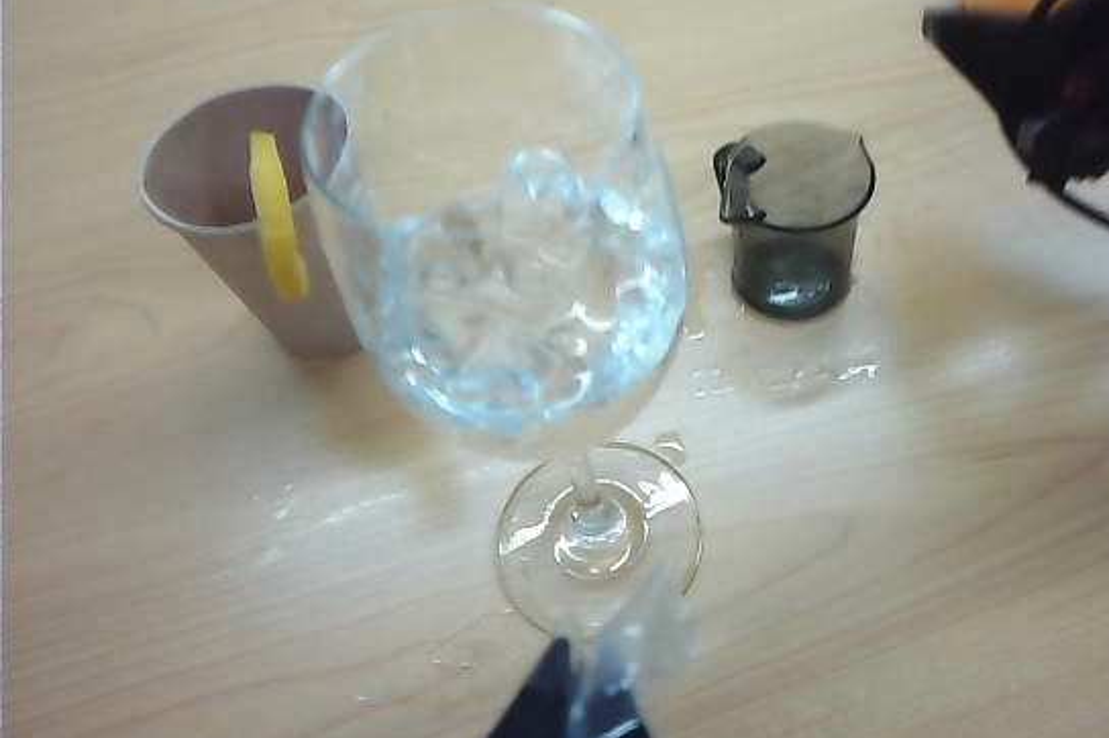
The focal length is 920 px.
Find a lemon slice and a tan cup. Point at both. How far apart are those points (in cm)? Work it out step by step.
Lemon slice: pixel (288, 272), depth ≈ 29.3 cm
Tan cup: pixel (196, 192), depth ≈ 35.1 cm
Difference in the image plane ≈ 6.7 cm
Depth difference = 35.1 − 29.3 = 5.8 cm
Total distance = √(difference in the image plane² + depth difference²) = √(6.7² + 5.8²) = 8.9 cm
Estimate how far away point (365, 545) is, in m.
0.34
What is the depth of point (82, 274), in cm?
42.3
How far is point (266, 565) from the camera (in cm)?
33.5
